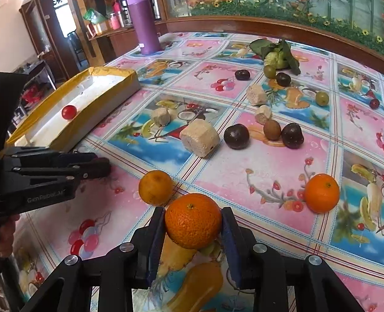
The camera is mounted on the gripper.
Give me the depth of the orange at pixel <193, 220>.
Approx. 10.0 centimetres

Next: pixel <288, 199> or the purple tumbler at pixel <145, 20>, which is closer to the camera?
Pixel <288, 199>

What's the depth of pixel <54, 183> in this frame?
Approx. 11.6 centimetres

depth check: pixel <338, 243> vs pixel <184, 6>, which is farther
Pixel <184, 6>

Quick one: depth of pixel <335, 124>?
Approx. 21.1 centimetres

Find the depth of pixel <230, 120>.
Approx. 23.7 centimetres

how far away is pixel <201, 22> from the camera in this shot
Approx. 112.0 centimetres

